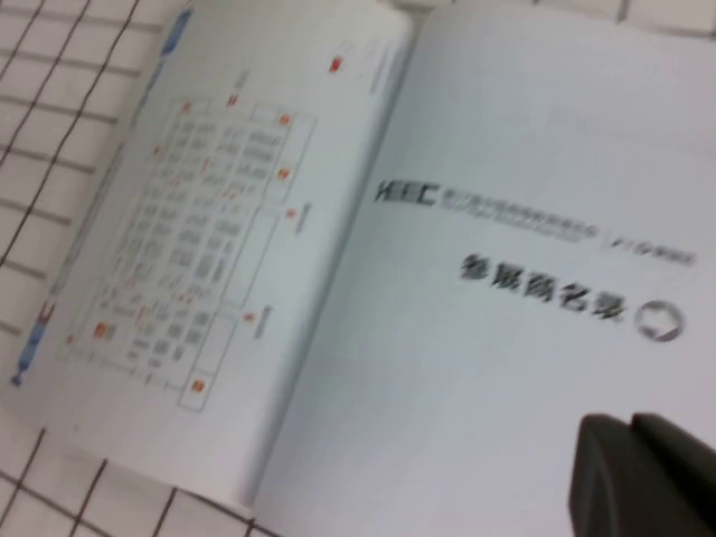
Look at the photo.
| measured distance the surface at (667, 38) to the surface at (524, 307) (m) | 0.162 |
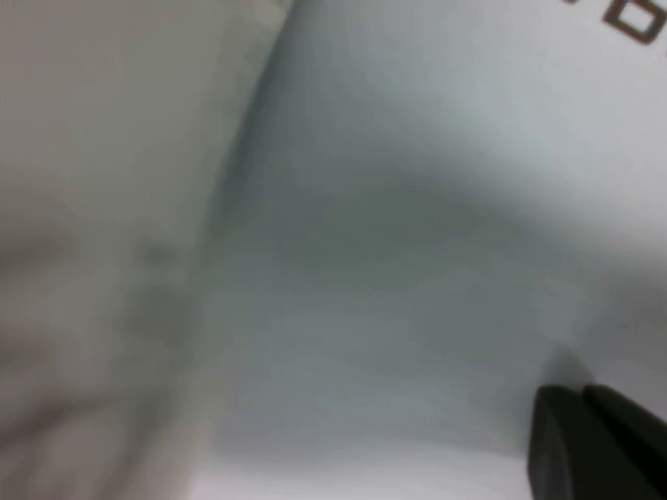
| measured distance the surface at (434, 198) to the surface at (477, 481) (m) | 0.053 |
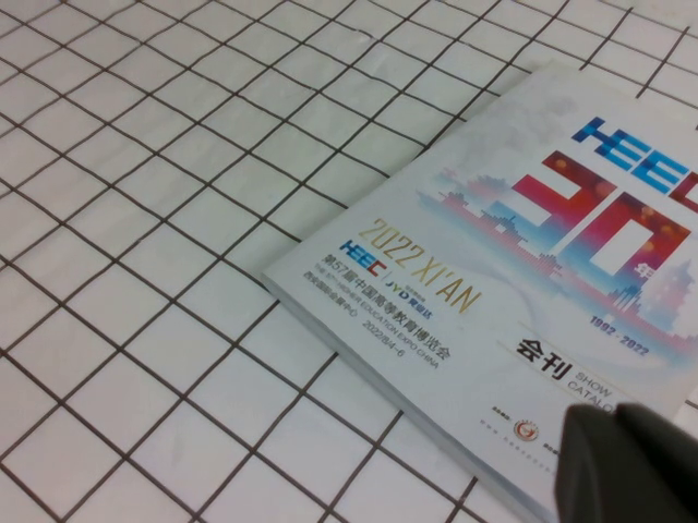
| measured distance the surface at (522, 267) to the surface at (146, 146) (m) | 0.265 |
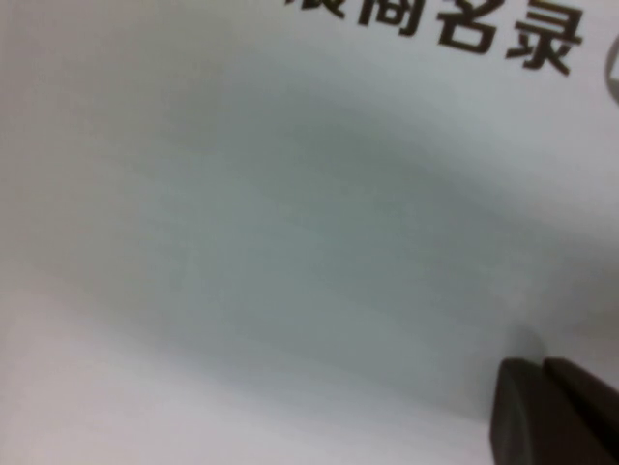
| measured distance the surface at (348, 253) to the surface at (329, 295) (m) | 0.010 |
